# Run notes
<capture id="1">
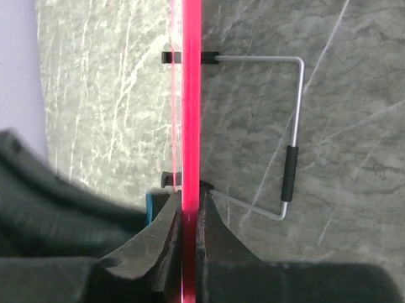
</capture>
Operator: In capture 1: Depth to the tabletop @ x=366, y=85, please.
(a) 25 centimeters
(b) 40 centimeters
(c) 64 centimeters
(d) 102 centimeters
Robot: a
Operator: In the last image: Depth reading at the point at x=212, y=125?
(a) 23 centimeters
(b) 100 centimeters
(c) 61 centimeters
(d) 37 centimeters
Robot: d
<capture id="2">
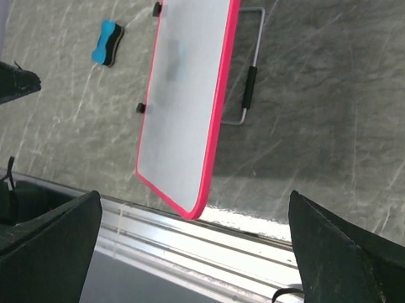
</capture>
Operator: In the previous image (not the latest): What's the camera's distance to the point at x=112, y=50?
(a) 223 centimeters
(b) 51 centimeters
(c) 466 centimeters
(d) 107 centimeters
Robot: b
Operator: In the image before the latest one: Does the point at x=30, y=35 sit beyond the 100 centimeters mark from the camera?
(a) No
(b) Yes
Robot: a
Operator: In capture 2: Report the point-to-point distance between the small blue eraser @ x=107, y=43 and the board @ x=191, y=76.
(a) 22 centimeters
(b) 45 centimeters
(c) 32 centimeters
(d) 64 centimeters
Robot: c
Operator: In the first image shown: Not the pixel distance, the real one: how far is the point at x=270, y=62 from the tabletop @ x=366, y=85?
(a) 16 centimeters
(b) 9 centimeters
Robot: b
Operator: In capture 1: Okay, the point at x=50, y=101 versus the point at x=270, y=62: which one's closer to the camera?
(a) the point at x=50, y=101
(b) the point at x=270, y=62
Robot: b
